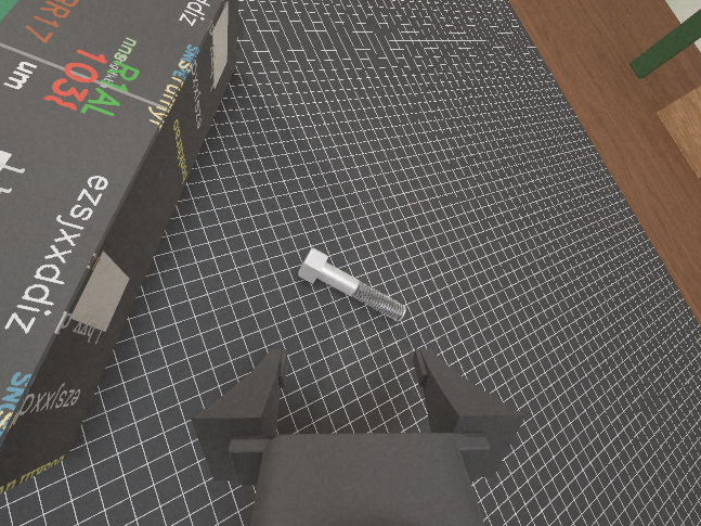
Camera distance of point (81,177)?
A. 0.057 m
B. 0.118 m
B
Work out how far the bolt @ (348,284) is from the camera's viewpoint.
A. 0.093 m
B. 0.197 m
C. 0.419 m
B
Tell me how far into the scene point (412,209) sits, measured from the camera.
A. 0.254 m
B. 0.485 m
A
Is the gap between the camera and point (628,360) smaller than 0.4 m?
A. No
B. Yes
B
